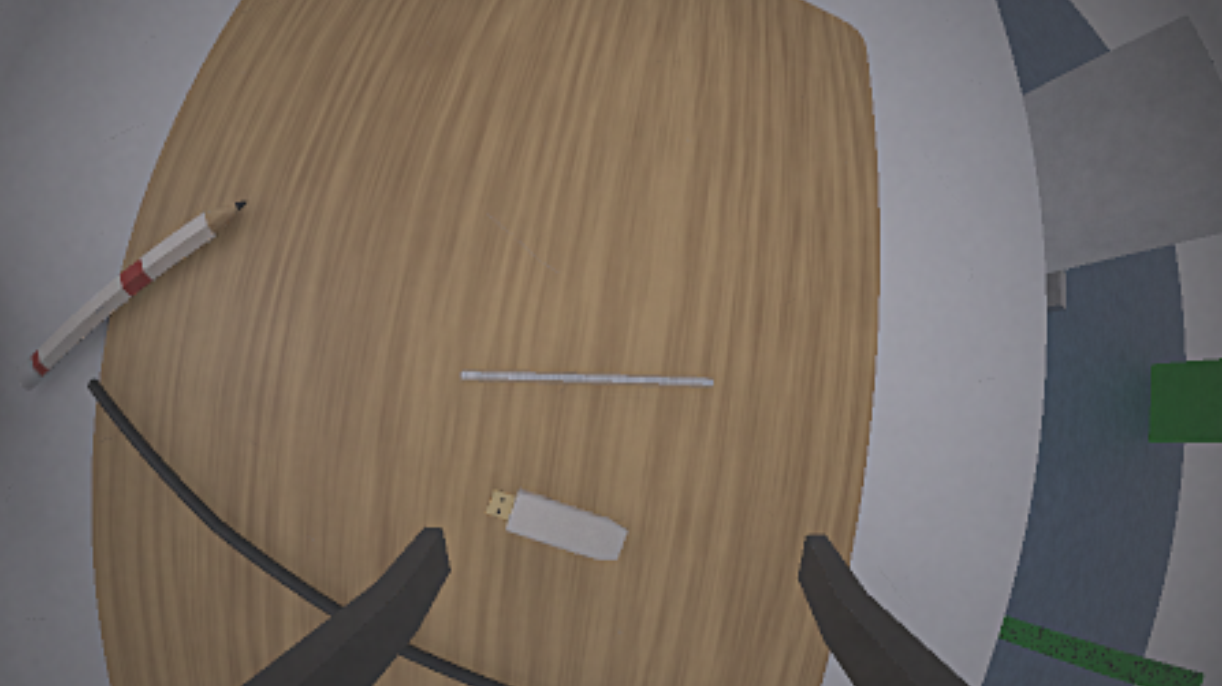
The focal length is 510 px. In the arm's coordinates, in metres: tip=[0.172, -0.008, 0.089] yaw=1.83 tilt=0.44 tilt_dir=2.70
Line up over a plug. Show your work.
Plug: pixel (559, 523)
Spot straight below the gripper: (590, 527)
Offset right in the image ~ -0.010 m
Offset up in the image ~ 0.002 m
Image right, in the arm's axes = (cos(yaw), sin(yaw)) = (cos(1.83), sin(1.83)) = (-0.256, 0.967)
Image up, in the arm's axes = (-sin(yaw), cos(yaw)) = (-0.967, -0.256)
Move = offset right * image right + offset up * image up = -0.010 * (-0.256, 0.967) + 0.002 * (-0.967, -0.256) = (0.001, -0.010) m
New position = tip + move = (0.172, -0.008) + (0.001, -0.010) = (0.173, -0.018) m
Distance to move = sqrt(0.001**2 + (-0.010)**2) = 0.010 m
Already lined up (within 0.02 m)? 0.010 < 0.02, so yes
